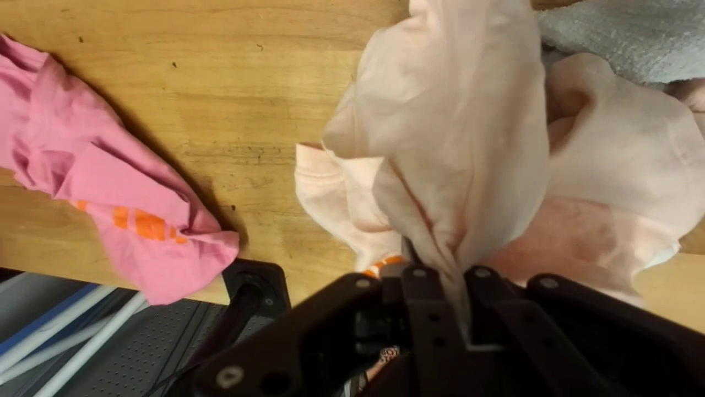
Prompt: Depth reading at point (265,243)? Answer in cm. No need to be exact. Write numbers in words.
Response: forty-three centimetres

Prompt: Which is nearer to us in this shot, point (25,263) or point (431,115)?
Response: point (431,115)

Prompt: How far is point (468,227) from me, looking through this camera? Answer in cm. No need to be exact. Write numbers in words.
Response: fourteen centimetres

